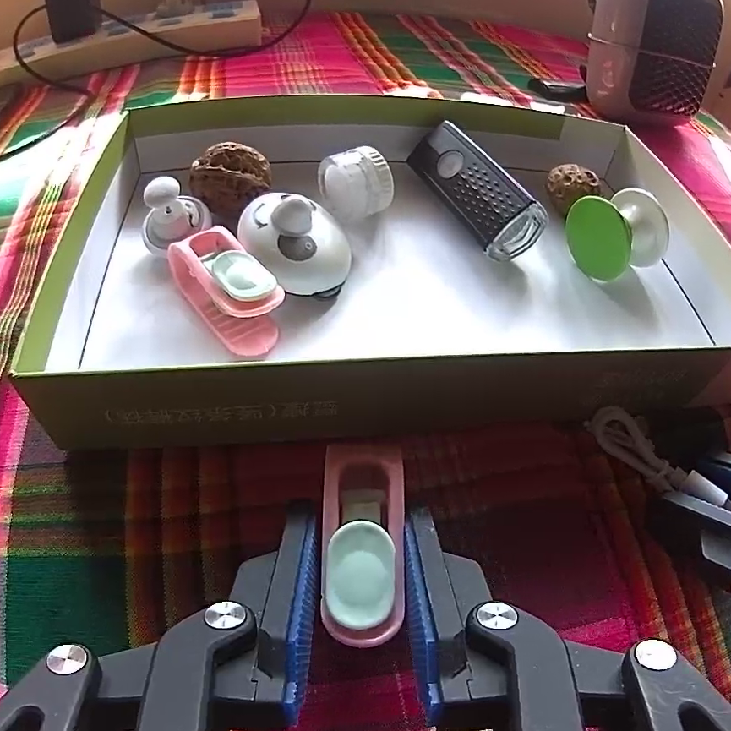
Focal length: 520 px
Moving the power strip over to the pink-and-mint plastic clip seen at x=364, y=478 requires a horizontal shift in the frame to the right.
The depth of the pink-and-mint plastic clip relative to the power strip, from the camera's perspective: closer.
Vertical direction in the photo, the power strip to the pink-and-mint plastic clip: down.
